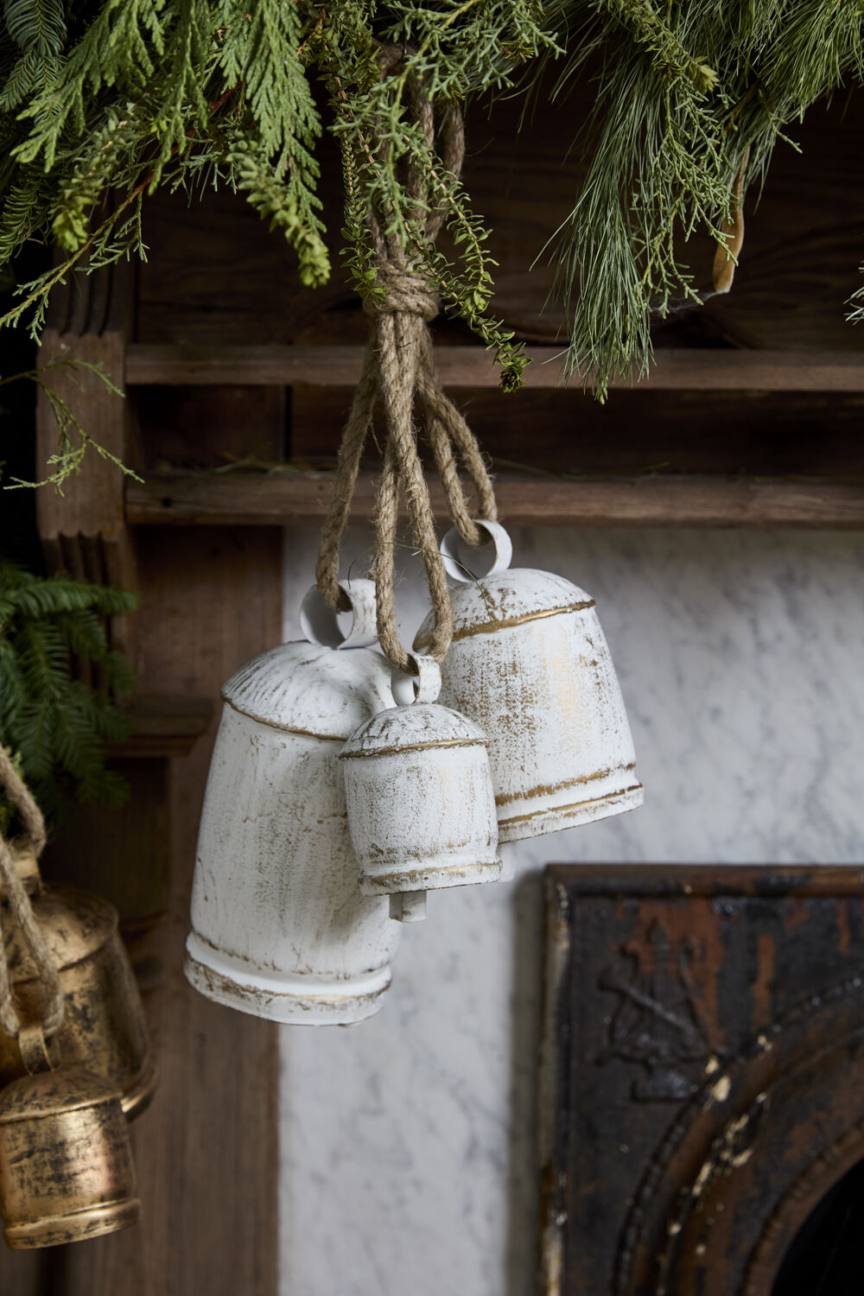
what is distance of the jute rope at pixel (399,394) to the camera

60.6 centimeters

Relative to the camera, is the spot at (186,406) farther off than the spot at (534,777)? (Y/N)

Y

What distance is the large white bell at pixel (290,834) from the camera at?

62.9 centimeters

